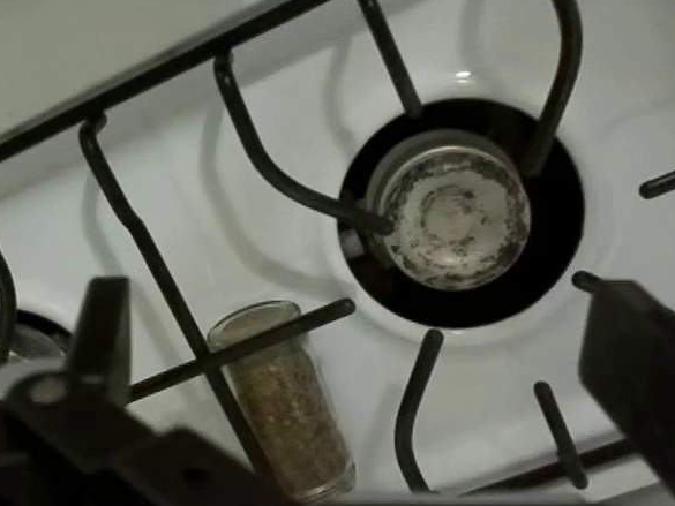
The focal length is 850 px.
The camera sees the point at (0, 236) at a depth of 14.7 inches.
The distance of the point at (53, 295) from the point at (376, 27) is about 7.6 inches.
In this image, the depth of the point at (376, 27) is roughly 11.9 inches.
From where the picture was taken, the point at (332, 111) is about 14.1 inches away.
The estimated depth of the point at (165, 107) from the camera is 14.0 inches.
